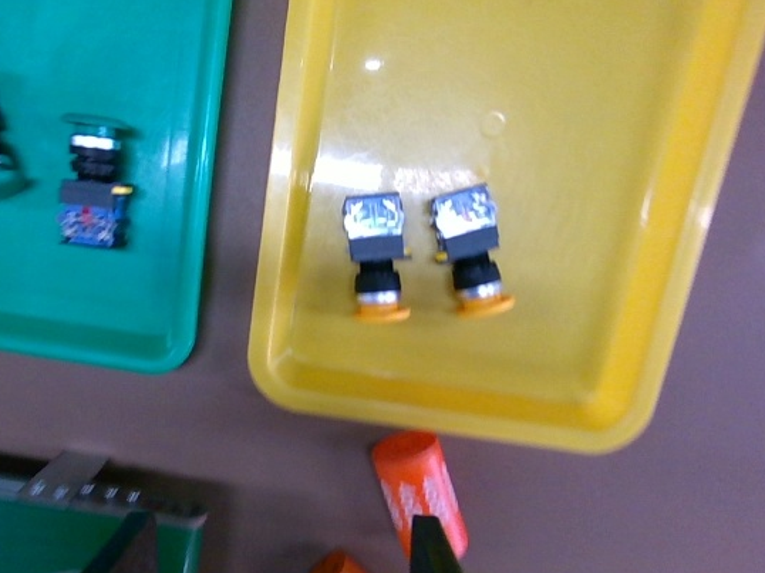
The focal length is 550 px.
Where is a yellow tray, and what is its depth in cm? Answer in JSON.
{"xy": [593, 107], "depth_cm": 34.0}
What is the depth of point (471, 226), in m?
0.328
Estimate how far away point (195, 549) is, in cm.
34.6
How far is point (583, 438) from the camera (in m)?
0.363
